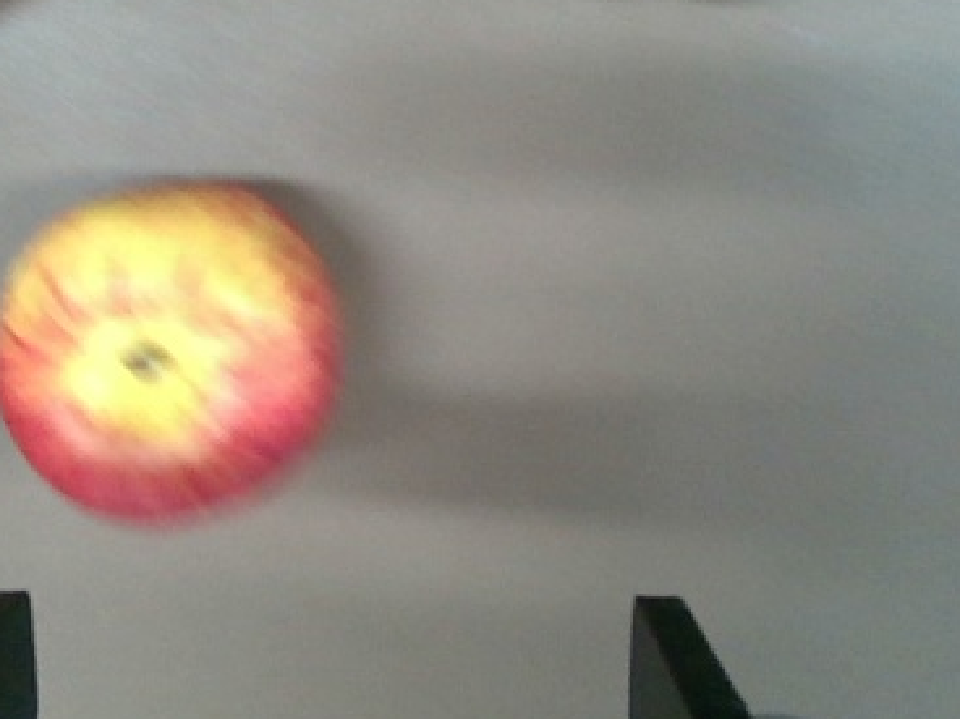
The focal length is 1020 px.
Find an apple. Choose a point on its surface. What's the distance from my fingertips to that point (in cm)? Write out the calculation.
Where the fingertips would meet: at (331, 648), depth ≈ 16.4 cm
Apple: at (171, 351), depth ≈ 20.1 cm
Forward = object depth − fingertip depth = 20.1 − 16.4 = 3.7 cm
Right of the fingertips ≈ -3.4 cm
Down from the fingertips ≈ -4.5 cm
Straight-line distance = √(forward² + right² + down²) = √(3.7² + (-3.4)² + (-4.5)²) = 6.7 cm
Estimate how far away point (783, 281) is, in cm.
25.8
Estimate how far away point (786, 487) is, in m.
0.269
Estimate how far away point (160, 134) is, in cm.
25.5
